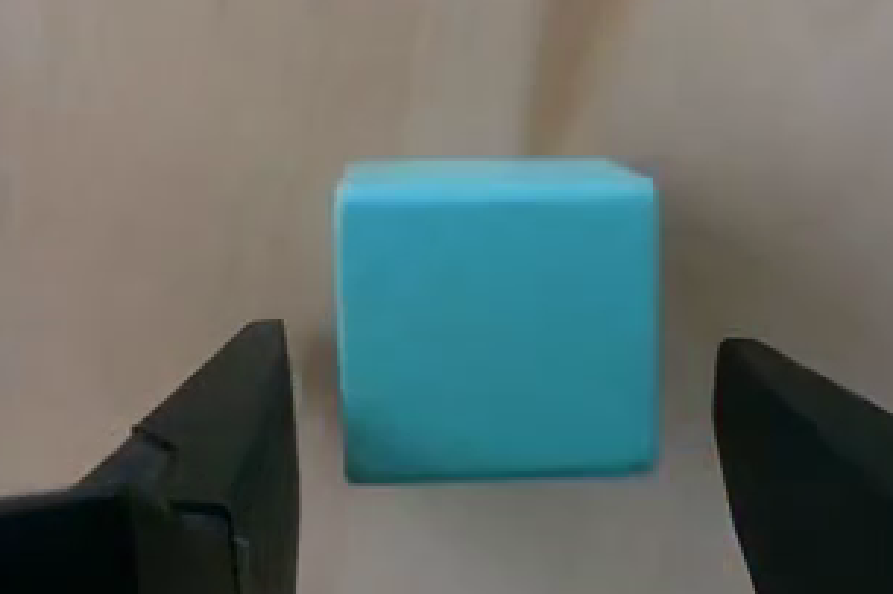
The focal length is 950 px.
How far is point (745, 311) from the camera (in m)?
0.12
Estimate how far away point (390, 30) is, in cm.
11.3
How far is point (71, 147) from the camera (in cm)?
11.1
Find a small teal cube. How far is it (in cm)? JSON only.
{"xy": [493, 247], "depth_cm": 9.0}
